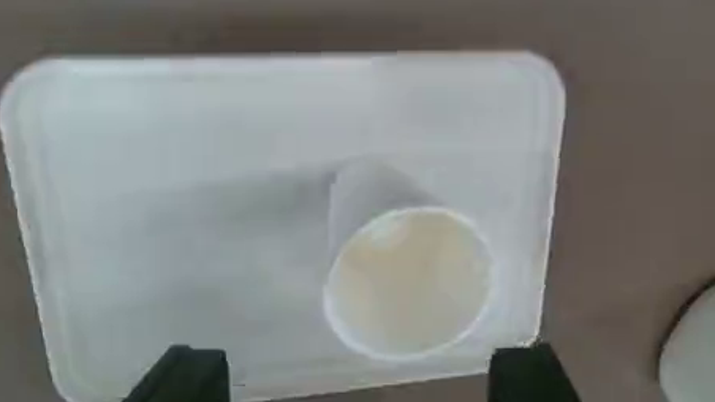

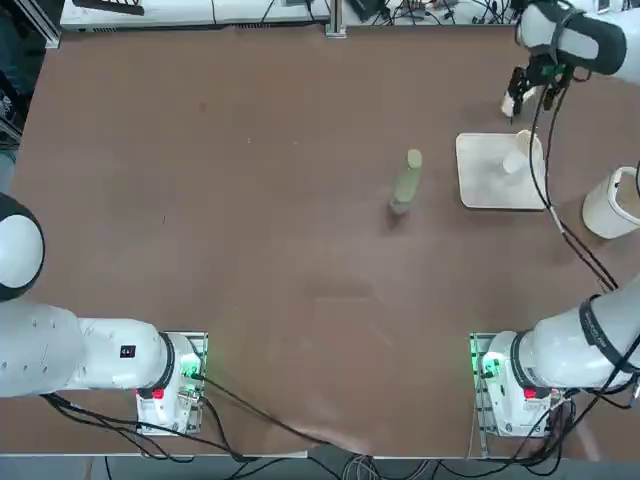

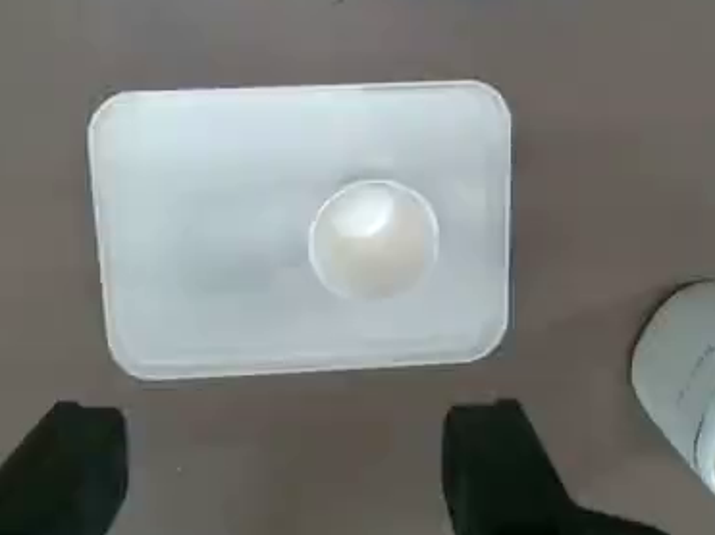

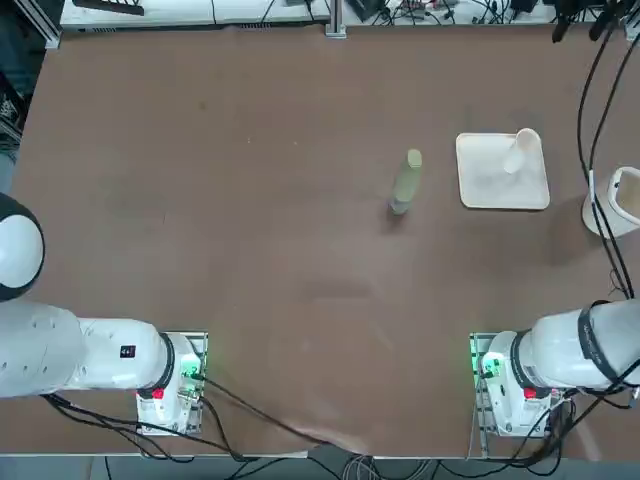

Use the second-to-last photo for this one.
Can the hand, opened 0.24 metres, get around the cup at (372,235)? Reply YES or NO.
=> YES
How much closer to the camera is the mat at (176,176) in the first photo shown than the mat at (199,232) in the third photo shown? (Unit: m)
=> 0.217
